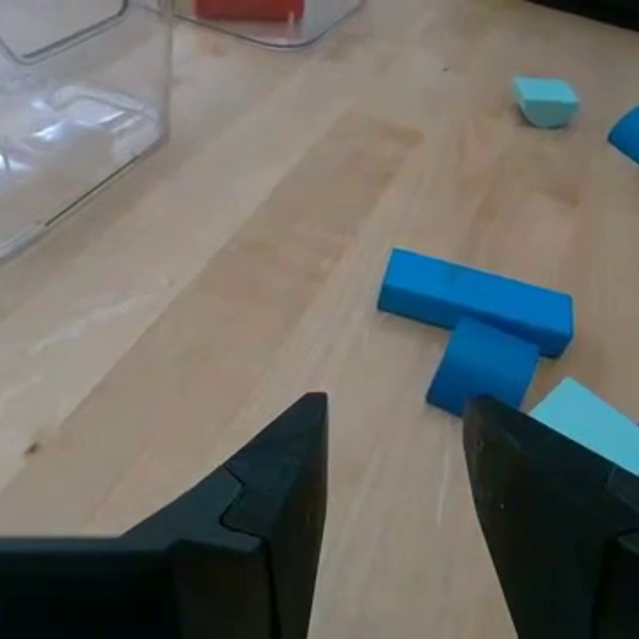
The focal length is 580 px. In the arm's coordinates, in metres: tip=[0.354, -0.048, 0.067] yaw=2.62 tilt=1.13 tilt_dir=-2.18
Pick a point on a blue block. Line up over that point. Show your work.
Blue block: pixel (437, 291)
Spot straight below the gripper: (328, 572)
Gap right in the image ≈ 0.038 m
Gap up in the image ≈ 0.102 m
Image right, in the arm's axes = (cos(yaw), sin(yaw)) = (cos(2.62), sin(2.62)) = (-0.867, 0.498)
Image up, in the arm's axes = (-sin(yaw), cos(yaw)) = (-0.498, -0.867)
Move = gap right · image right + gap up · image up = 0.038 · (-0.867, 0.498) + 0.102 · (-0.498, -0.867) = (-0.084, -0.070) m
Target = tip + move = (0.354, -0.048) + (-0.084, -0.070) = (0.270, -0.118) m
Distance to move = √((-0.084)² + (-0.070)²) = 0.109 m
Lined up to begin with (within 0.02 m)? 0.109 ≥ 0.02, so no
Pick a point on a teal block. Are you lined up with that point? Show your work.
Teal block: pixel (572, 409)
Spot straight below the gripper: (328, 572)
Gap right in the image ≈ 0.077 m
Gap up in the image ≈ 0.049 m
Image right, in the arm's axes = (cos(yaw), sin(yaw)) = (cos(2.62), sin(2.62)) = (-0.867, 0.498)
Image up, in the arm's axes = (-sin(yaw), cos(yaw)) = (-0.498, -0.867)
Move = gap right · image right + gap up · image up = 0.077 · (-0.867, 0.498) + 0.049 · (-0.498, -0.867) = (-0.091, -0.004) m
Target = tip + move = (0.354, -0.048) + (-0.091, -0.004) = (0.263, -0.052) m
Distance to move = √((-0.091)² + (-0.004)²) = 0.091 m
Lined up (within 0.02 m)? 0.091 ≥ 0.02, so no
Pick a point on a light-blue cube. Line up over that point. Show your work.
Light-blue cube: pixel (544, 96)
Spot straight below the gripper: (328, 572)
Gap right in the image ≈ 0.124 m
Gap up in the image ≈ 0.278 m
Image right, in the arm's axes = (cos(yaw), sin(yaw)) = (cos(2.62), sin(2.62)) = (-0.867, 0.498)
Image up, in the arm's axes = (-sin(yaw), cos(yaw)) = (-0.498, -0.867)
Move = gap right · image right + gap up · image up = 0.124 · (-0.867, 0.498) + 0.278 · (-0.498, -0.867) = (-0.246, -0.179) m
Target = tip + move = (0.354, -0.048) + (-0.246, -0.179) = (0.108, -0.227) m
Distance to move = √((-0.246)² + (-0.179)²) = 0.304 m
Lined up to begin with (within 0.02 m)? 0.304 ≥ 0.02, so no
